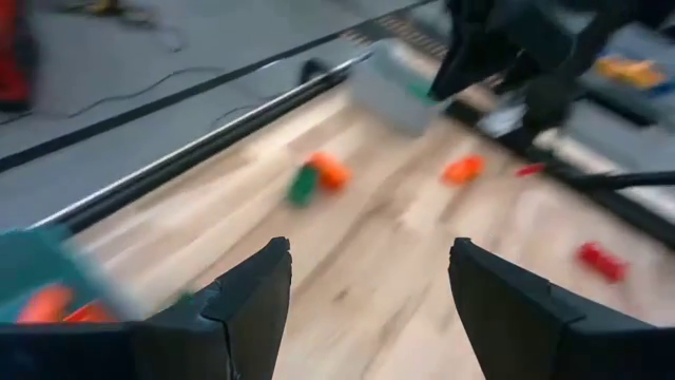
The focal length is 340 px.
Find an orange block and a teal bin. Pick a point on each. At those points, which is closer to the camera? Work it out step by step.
Orange block: pixel (335, 174), depth ≈ 50.3 cm
Teal bin: pixel (40, 263), depth ≈ 32.7 cm
Comparison: 32.7 < 50.3
Answer: teal bin
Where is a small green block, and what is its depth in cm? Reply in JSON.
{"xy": [306, 181], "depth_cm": 49.2}
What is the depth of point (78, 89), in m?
1.671
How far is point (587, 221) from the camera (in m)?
0.616
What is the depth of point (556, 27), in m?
0.236
